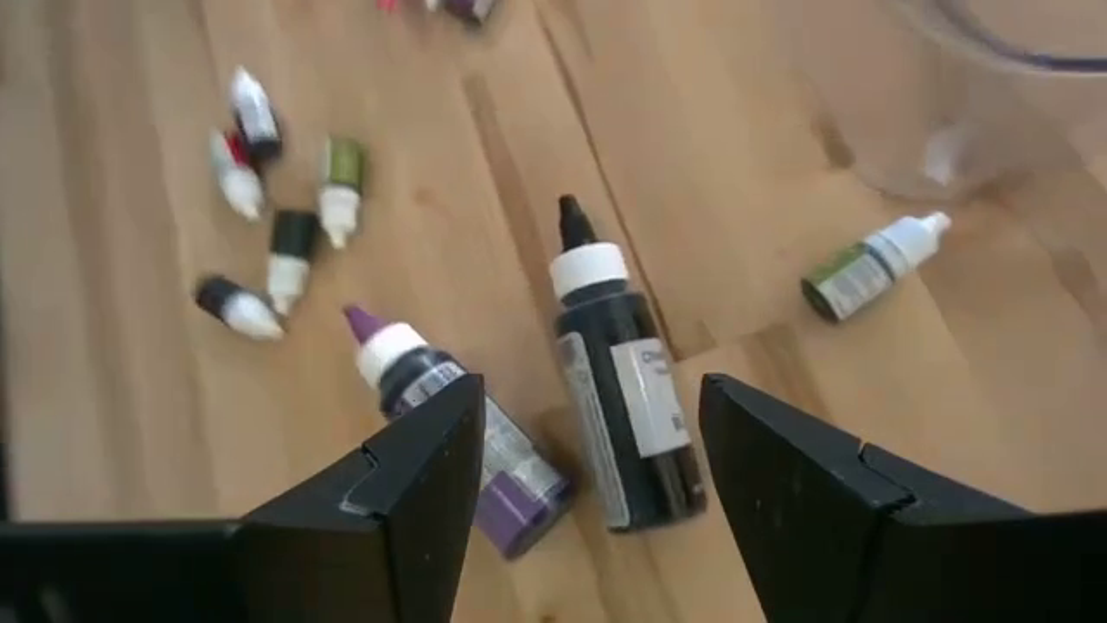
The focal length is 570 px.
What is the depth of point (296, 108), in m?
0.285
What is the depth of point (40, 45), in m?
0.359
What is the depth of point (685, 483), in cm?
17.6
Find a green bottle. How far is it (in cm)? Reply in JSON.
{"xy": [865, 269], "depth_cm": 18.0}
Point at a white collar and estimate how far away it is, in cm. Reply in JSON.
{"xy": [590, 269], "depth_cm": 19.6}
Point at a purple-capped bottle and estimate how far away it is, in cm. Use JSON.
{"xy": [511, 459], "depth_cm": 20.4}
